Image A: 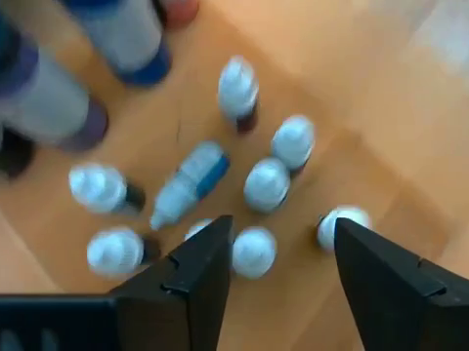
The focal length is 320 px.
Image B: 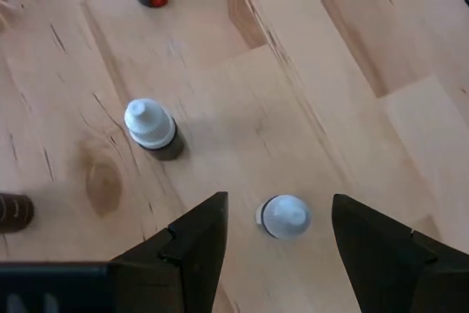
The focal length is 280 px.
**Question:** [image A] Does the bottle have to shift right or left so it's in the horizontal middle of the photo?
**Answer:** Right.

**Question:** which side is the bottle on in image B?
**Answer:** Left.

